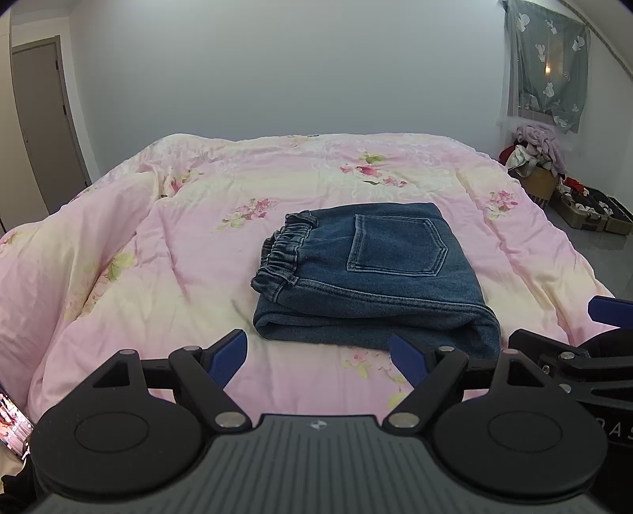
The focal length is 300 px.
The back pocket @ column 395, row 245 sits 41 centimeters from the camera.
Comparing how far point column 527, row 293 and point column 526, row 112 are from the camera, the farther is point column 526, row 112.
The pants @ column 370, row 273 has a depth from the camera of 37 centimeters.
Measured from the camera, the closer of point column 111, row 103 and point column 188, row 296 is point column 188, row 296.
Of point column 314, row 223 and the elastic waistband @ column 283, row 253, nearest the camera position is the elastic waistband @ column 283, row 253.
The extra depth of point column 199, row 188 over point column 276, row 303 is 35 centimeters.
The estimated distance from the back pocket @ column 395, row 245 to the elastic waistband @ column 283, row 253 is 16 centimeters.
The real-world distance between the pants @ column 370, row 273 and point column 276, row 303 is approximately 13 centimeters.
